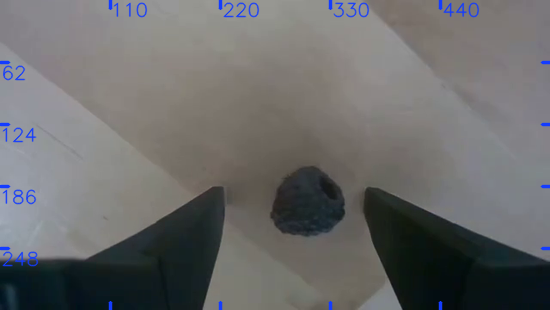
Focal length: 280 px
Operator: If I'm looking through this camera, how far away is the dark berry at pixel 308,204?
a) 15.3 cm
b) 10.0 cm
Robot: b
